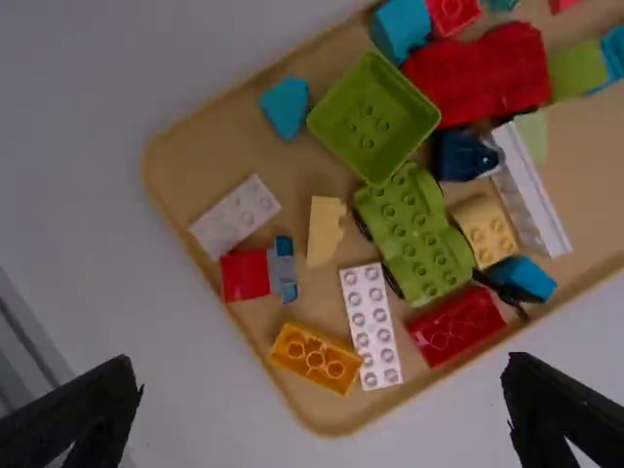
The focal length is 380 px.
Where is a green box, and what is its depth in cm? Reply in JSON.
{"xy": [372, 119], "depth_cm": 26.0}
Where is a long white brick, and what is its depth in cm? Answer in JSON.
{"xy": [370, 327], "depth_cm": 28.6}
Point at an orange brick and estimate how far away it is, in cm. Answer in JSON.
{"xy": [315, 359], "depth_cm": 27.6}
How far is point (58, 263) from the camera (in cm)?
28.6
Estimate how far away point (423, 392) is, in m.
0.296
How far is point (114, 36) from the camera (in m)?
0.275
